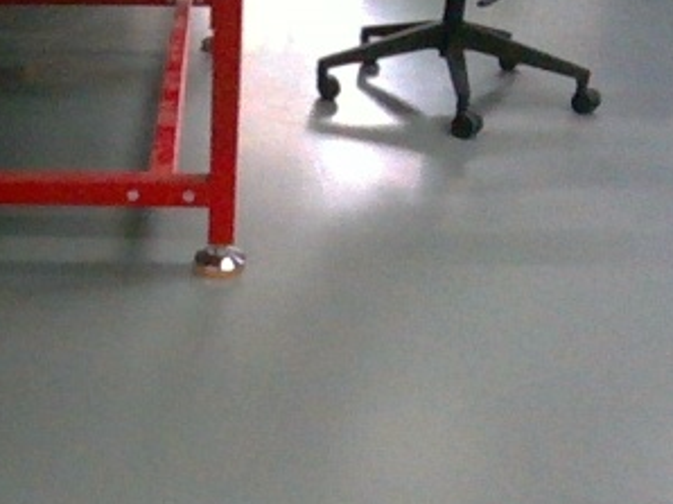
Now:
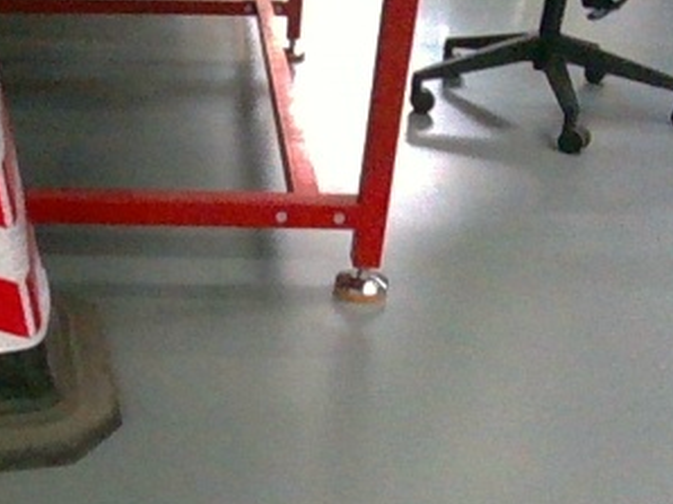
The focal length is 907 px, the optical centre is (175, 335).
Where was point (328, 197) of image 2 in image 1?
[180, 176]
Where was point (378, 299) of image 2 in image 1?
[235, 275]
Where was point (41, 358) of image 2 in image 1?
out of view
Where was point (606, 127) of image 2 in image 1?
[506, 113]
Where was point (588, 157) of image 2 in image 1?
[480, 141]
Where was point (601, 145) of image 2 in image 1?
[497, 131]
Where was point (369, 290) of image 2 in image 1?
[226, 266]
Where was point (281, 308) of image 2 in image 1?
[138, 284]
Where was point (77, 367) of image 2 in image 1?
out of view
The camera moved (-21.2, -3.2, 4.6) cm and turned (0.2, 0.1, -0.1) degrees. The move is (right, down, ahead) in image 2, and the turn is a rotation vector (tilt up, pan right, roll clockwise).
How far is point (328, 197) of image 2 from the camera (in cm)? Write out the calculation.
In image 1: (180, 176)
Lens distortion: small
Without the rotation = (180, 176) rotated by (-0.2, -0.1, 0.1) degrees = (179, 179)
Disparity in x = 179 - 328 = -149 px
Pixels from centre = 179 - 175 = 4 px
Depth = (focal length * move right - pixels from centre * move ahead) / disparity = (907 * (-21.2) - 4 * 4.6) / (-149) = (-19228.4 - 18.4) / (-149) = -19246.8 / (-149) = 129.2 cm
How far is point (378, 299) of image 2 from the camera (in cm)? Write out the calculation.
In image 1: (235, 275)
Lens distortion: small
Without the rotation = (235, 275) rotated by (-0.2, -0.1, 0.1) degrees = (233, 278)
Disparity in x = 233 - 378 = -145 px
Pixels from centre = 233 - 175 = 58 px
Depth = (focal length * move right - pixels from centre * move ahead) / disparity = (907 * (-21.2) - 58 * 4.6) / (-145) = (-19228.4 - 266.8) / (-145) = -19495.2 / (-145) = 134.4 cm
